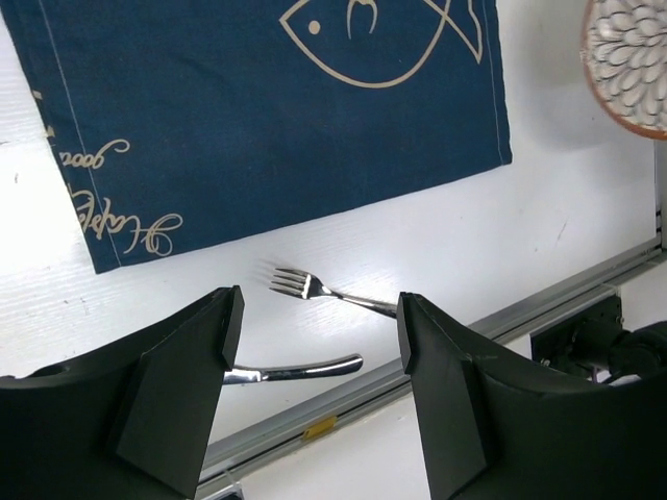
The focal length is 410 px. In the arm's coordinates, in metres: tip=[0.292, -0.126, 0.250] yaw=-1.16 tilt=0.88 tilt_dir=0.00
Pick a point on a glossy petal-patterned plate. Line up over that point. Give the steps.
Glossy petal-patterned plate: pixel (623, 41)
Where the gripper would land: (210, 249)
Error right in the image ≈ 0.370 m
Error up in the image ≈ 0.202 m
Image right, in the arm's axes = (cos(yaw), sin(yaw)) = (cos(-1.16), sin(-1.16)) = (0.399, -0.917)
Image up, in the arm's axes = (-sin(yaw), cos(yaw)) = (0.917, 0.399)
Move = error right × image right + error up × image up = 0.370 × (0.399, -0.917) + 0.202 × (0.917, 0.399) = (0.333, -0.259) m
Goal = tip + move = (0.292, -0.126) + (0.333, -0.259) = (0.625, -0.385) m
Distance to move = √(0.333² + (-0.259)²) = 0.422 m
Lined up before the move (within 0.02 m)? 0.422 ≥ 0.02, so no
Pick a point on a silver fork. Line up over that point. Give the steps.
Silver fork: pixel (297, 283)
Where the gripper would land: (210, 249)
Error right in the image ≈ 0.082 m
Error up in the image ≈ -0.037 m
Image right, in the arm's axes = (cos(yaw), sin(yaw)) = (cos(-1.16), sin(-1.16)) = (0.399, -0.917)
Image up, in the arm's axes = (-sin(yaw), cos(yaw)) = (0.917, 0.399)
Move = error right × image right + error up × image up = 0.082 × (0.399, -0.917) + (-0.037) × (0.917, 0.399) = (-0.001, -0.090) m
Goal = tip + move = (0.292, -0.126) + (-0.001, -0.090) = (0.291, -0.216) m
Distance to move = √((-0.001)² + (-0.090)²) = 0.090 m
Lined up before the move (within 0.02 m)? 0.090 ≥ 0.02, so no
